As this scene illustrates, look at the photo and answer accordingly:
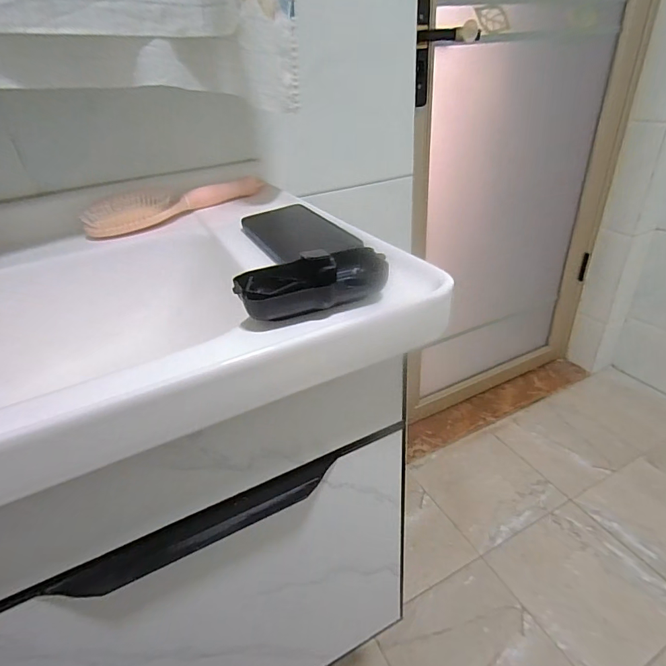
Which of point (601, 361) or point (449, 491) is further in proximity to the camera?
point (601, 361)

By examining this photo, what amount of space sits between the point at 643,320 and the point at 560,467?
628 millimetres

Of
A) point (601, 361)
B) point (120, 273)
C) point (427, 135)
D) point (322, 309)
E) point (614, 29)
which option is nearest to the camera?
point (322, 309)

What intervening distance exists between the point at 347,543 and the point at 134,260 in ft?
1.308

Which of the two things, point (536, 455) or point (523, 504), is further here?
point (536, 455)

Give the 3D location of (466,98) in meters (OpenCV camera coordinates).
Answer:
(0.330, -0.579, 1.032)

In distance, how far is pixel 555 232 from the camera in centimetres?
118.5

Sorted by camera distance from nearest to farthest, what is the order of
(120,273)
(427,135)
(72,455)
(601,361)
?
1. (72,455)
2. (120,273)
3. (427,135)
4. (601,361)

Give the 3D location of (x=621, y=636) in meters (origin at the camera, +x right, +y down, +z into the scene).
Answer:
(0.542, 0.572, 0.787)

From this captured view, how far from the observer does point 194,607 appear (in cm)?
36.4

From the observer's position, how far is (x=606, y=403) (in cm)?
126.6

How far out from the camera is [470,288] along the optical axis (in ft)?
4.073

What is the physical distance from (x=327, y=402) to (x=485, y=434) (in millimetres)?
979

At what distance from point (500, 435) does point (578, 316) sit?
49.2cm

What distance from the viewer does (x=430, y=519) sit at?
39.86 inches

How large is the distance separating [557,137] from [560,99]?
86 mm

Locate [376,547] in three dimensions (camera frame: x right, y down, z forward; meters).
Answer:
(0.048, 0.236, 0.459)

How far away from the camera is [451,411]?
1.284 meters

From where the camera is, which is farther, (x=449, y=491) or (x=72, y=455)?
(x=449, y=491)

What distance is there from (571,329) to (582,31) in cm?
82.8

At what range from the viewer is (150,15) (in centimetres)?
39.5

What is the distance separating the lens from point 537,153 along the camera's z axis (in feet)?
3.548

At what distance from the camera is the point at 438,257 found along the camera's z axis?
120.3 centimetres
